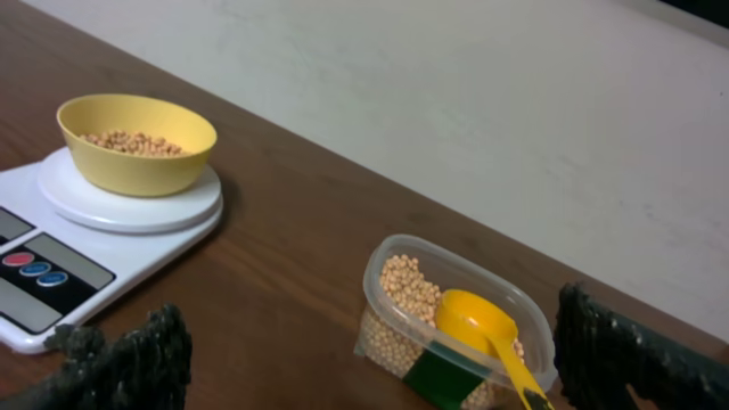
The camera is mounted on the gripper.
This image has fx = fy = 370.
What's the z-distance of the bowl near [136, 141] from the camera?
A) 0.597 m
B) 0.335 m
B
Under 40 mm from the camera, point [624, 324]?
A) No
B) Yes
A
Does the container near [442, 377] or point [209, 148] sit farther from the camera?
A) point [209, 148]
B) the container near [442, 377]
A
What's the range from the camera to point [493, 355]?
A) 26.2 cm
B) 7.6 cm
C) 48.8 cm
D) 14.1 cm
A
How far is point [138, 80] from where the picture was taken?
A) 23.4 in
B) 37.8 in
A
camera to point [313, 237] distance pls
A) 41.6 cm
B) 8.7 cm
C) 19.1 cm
A
